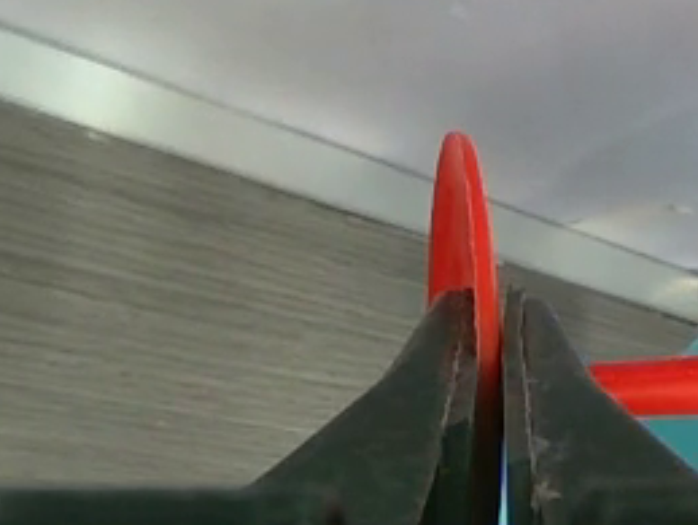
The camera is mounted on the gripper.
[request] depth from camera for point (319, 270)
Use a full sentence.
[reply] From the look of it, point (319, 270) is 34.4 centimetres from the camera.
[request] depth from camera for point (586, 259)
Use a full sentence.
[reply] From the look of it, point (586, 259) is 40.6 centimetres from the camera.
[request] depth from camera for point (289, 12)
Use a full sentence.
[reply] From the look of it, point (289, 12) is 28.5 centimetres from the camera.
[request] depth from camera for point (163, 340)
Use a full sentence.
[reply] From the look of it, point (163, 340) is 31.4 centimetres from the camera.
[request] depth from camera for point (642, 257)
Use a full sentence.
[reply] From the look of it, point (642, 257) is 42.3 centimetres from the camera.
